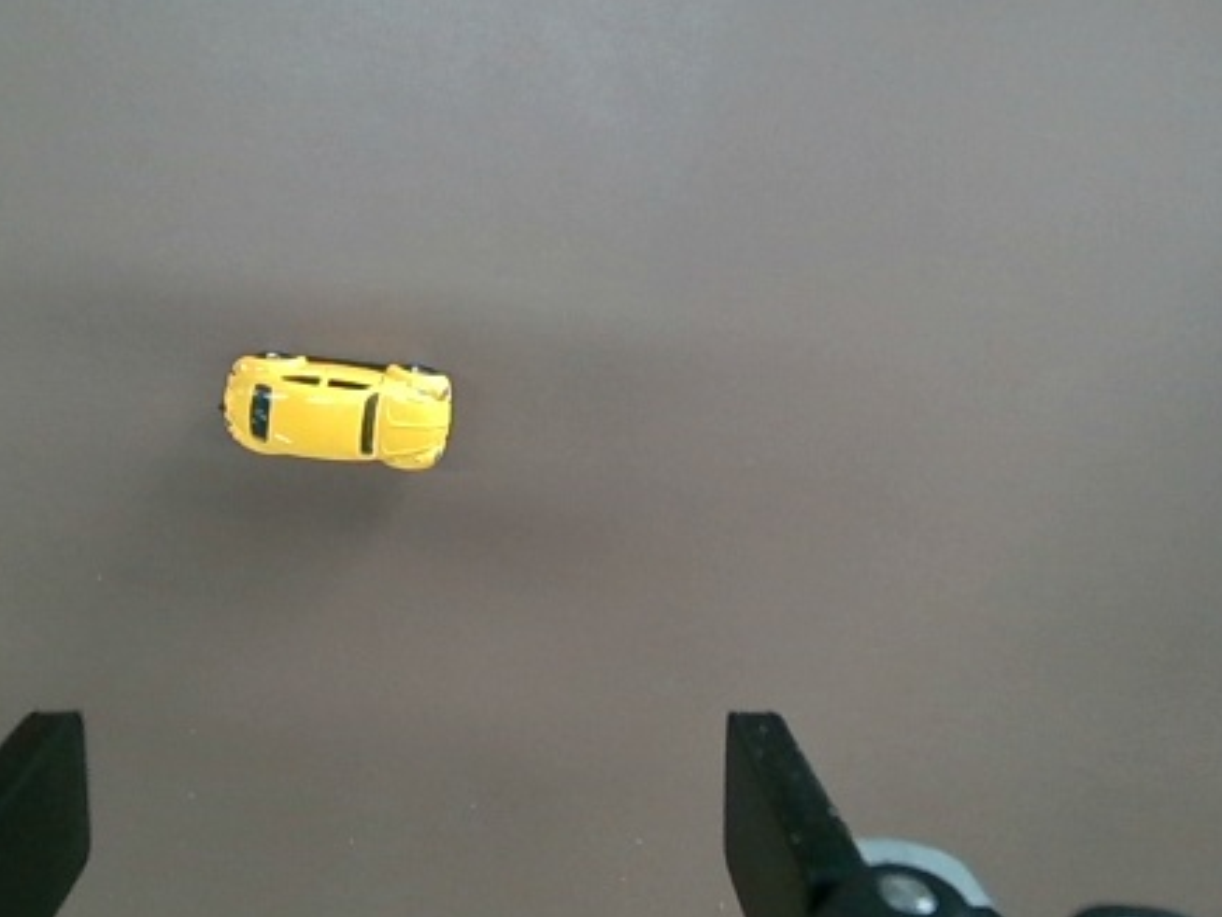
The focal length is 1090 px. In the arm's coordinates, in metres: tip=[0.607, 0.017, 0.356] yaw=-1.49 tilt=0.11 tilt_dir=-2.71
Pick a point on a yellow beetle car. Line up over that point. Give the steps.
Yellow beetle car: pixel (290, 408)
Spot straight below the gripper: (425, 307)
Offset right in the image ≈ -0.062 m
Offset up in the image ≈ -0.037 m
Image right, in the arm's axes = (cos(yaw), sin(yaw)) = (cos(-1.49), sin(-1.49)) = (0.081, -0.997)
Image up, in the arm's axes = (-sin(yaw), cos(yaw)) = (0.997, 0.081)
Move = offset right × image right + offset up × image up = -0.062 × (0.081, -0.997) + (-0.037) × (0.997, 0.081) = (-0.042, 0.059) m
New position = tip + move = (0.607, 0.017) + (-0.042, 0.059) = (0.565, 0.076) m
Distance to move = √((-0.042)² + 0.059²) = 0.072 m
Already lined up (within 0.02 m)? 0.072 ≥ 0.02, so no
